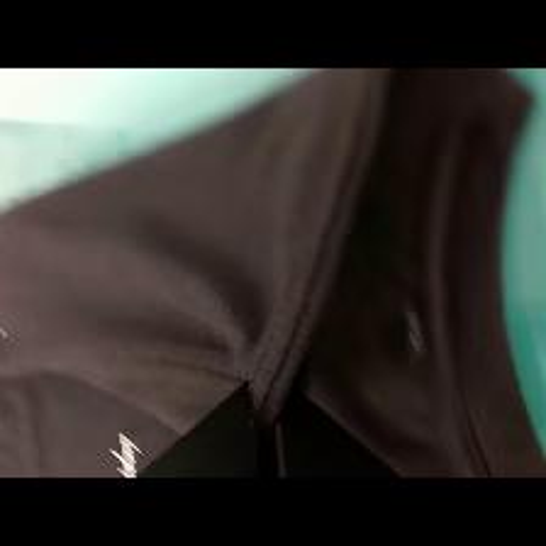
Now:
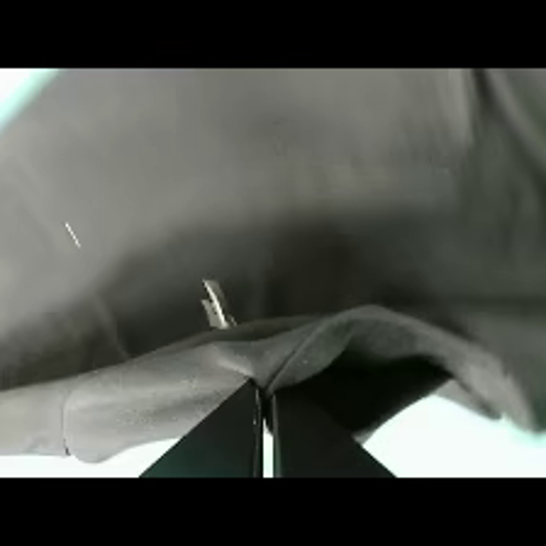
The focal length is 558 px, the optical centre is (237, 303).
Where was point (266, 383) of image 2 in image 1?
on the gripper
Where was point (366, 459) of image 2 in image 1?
on the gripper
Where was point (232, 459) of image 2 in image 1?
on the gripper
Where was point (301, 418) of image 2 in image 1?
on the gripper
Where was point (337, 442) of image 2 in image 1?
on the gripper
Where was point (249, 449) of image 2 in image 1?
on the gripper
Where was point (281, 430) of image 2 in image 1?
on the gripper
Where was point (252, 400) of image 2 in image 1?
on the gripper
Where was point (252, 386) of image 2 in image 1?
on the gripper
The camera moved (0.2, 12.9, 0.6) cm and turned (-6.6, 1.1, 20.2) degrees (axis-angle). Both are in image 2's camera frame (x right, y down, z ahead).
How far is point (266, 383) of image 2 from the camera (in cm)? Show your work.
Same point in image 1: it moves with the camera, so can't triangulate
Depth ≈ 15.3 cm
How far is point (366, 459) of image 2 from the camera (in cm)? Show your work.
Same point in image 1: it moves with the camera, so can't triangulate
Depth ≈ 11.0 cm
